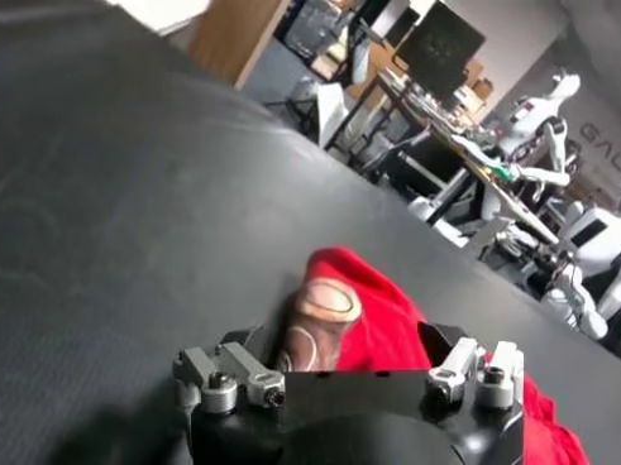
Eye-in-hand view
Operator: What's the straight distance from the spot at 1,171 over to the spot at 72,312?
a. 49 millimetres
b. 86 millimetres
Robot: b. 86 millimetres
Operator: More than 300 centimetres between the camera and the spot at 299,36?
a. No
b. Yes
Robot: b. Yes
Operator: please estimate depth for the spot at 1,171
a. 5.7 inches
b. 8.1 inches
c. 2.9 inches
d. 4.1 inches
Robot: b. 8.1 inches
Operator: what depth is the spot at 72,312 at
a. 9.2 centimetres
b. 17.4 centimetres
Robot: b. 17.4 centimetres
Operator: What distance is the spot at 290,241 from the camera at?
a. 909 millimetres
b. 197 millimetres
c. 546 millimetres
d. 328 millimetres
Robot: d. 328 millimetres
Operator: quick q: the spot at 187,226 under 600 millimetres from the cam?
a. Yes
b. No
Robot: a. Yes
